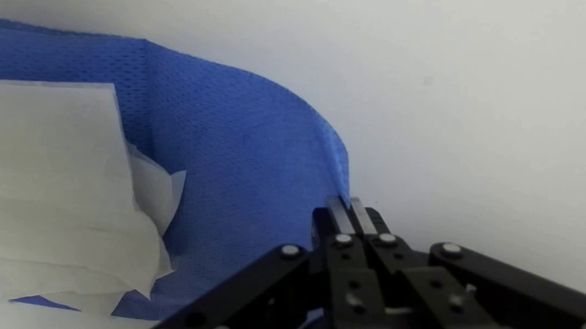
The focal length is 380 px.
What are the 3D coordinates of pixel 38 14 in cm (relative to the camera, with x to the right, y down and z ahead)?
(-13.1, -7.7, 18.8)

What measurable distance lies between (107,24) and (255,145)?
9.8 centimetres

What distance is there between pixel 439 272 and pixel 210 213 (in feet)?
0.483

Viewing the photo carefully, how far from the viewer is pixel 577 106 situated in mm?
205

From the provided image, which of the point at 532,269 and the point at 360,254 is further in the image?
the point at 532,269

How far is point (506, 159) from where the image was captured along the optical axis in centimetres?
22.4

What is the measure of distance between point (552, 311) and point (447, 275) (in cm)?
2.5

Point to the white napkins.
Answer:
(34, 155)

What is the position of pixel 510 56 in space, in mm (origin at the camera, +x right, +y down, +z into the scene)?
(106, -52, 193)

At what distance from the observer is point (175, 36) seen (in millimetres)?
193

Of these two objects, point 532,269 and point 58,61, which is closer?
point 58,61

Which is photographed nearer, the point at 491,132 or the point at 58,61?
the point at 58,61

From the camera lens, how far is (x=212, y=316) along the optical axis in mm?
90

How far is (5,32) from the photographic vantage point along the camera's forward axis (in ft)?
0.587

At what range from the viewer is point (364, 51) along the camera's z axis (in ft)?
0.635

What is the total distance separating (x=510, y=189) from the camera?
0.773 feet

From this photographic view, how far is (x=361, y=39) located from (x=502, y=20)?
64 millimetres

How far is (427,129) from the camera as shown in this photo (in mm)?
216
